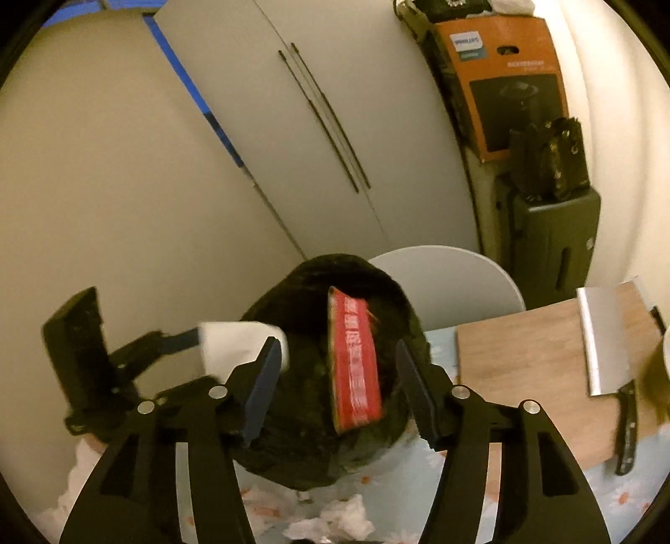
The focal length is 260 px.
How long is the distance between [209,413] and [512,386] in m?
0.338

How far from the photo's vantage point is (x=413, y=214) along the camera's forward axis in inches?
48.60

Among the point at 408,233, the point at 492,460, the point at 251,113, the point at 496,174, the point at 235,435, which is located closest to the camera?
the point at 235,435

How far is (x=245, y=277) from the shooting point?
2.989 ft

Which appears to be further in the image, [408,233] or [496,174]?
[408,233]

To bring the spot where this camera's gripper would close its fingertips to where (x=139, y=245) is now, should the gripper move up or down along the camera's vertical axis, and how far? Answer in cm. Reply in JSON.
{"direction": "up", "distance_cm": 12.4}

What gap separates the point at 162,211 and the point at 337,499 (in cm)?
81.0

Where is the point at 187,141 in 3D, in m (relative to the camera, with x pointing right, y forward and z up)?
(-0.576, 0.785, 0.538)

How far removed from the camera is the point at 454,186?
3.550 ft

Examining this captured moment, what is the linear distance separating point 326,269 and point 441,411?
0.870ft

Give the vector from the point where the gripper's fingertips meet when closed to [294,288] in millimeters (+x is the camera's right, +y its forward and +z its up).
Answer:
(-55, 216, 23)

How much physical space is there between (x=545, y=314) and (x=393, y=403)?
0.970 feet

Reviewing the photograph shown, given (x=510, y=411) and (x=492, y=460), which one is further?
(x=492, y=460)

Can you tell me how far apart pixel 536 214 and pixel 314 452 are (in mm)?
817

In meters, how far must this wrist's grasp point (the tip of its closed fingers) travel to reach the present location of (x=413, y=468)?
0.259

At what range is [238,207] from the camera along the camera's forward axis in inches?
39.66

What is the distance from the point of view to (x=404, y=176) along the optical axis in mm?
1106

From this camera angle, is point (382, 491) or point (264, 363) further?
point (382, 491)

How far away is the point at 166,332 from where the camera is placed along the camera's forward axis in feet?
1.787

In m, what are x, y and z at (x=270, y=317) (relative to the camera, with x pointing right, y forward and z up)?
(-0.088, 0.348, -0.054)

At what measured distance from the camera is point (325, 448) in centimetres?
15.2

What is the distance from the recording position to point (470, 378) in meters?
0.289

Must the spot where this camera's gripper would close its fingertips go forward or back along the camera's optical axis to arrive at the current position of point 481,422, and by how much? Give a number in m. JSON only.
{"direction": "back", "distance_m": 0.069}

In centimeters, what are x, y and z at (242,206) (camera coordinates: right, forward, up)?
(-39.6, 103.0, 31.3)

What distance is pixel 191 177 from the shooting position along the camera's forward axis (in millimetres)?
778

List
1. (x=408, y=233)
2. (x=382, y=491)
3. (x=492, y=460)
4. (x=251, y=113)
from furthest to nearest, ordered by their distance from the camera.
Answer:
(x=408, y=233) > (x=251, y=113) > (x=382, y=491) > (x=492, y=460)

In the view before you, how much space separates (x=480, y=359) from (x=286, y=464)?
11.06 inches
